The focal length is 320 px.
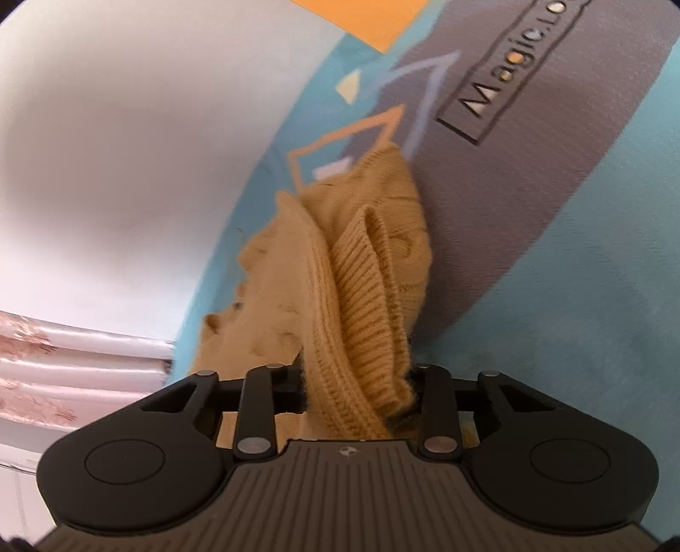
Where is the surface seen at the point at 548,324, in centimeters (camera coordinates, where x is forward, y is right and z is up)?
(11.1, 8.3, -1.7)

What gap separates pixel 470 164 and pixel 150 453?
176 millimetres

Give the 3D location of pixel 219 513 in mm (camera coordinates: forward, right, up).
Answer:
(38, -21, -37)

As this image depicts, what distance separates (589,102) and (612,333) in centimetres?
10.5

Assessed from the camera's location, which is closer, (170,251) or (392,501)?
(392,501)

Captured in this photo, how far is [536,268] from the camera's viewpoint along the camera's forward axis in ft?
0.392

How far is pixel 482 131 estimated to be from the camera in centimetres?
14.6

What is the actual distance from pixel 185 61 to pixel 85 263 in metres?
0.300

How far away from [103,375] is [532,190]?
792mm

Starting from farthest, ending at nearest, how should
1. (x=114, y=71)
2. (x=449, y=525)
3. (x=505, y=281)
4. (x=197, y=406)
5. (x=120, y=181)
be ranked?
(x=120, y=181) > (x=114, y=71) > (x=505, y=281) > (x=197, y=406) > (x=449, y=525)

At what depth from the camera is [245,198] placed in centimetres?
36.3

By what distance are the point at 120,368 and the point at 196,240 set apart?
0.429 m

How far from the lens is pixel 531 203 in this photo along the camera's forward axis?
123 mm

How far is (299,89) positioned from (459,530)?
357 mm

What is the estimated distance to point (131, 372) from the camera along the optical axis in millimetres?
574

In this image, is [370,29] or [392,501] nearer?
[392,501]

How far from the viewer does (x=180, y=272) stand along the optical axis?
0.411 metres

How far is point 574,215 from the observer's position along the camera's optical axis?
10.7 cm

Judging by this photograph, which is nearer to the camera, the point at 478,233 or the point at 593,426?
the point at 593,426

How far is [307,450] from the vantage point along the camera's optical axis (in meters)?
0.056

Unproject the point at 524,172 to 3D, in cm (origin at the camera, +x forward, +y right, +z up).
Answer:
(12.7, 8.3, 5.2)

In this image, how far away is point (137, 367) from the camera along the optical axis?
1.913ft

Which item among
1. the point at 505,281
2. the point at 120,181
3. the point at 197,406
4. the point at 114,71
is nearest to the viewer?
the point at 197,406
